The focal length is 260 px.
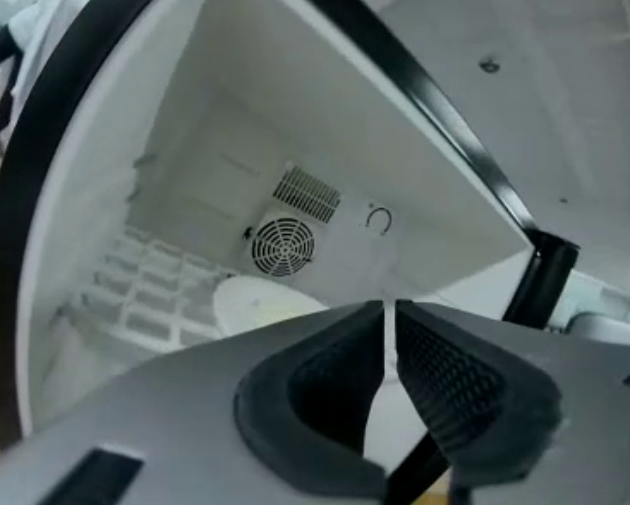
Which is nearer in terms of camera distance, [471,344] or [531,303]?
[471,344]

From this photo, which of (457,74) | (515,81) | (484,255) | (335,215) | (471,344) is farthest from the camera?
(457,74)

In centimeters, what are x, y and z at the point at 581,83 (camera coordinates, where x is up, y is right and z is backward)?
(155.0, 259.9, -130.2)

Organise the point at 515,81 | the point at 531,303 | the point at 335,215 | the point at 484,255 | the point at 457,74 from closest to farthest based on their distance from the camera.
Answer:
the point at 531,303
the point at 484,255
the point at 335,215
the point at 515,81
the point at 457,74

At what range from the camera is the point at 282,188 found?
319mm

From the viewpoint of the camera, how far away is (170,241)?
29.9cm

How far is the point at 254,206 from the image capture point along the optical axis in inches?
12.48

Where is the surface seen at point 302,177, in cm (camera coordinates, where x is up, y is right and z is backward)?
(9.3, -1.7, -32.3)

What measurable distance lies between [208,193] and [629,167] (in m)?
4.423

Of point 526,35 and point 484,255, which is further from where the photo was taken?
point 526,35

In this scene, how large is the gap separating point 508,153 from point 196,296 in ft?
15.130

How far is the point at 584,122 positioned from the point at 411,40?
2435 millimetres

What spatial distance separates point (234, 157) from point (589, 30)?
282.4 centimetres

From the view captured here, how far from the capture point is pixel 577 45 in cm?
100.1

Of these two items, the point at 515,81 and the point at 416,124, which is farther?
the point at 515,81

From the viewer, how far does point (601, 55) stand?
35.29 inches

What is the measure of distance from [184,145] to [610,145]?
13.261 ft

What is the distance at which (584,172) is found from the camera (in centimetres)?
238.5

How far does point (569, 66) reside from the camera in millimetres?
1247

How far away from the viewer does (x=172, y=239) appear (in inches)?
11.76

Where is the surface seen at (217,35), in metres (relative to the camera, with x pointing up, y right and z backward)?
(0.098, -0.054, -0.097)

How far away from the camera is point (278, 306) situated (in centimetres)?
27.7

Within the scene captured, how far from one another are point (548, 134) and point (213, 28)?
13.209 ft
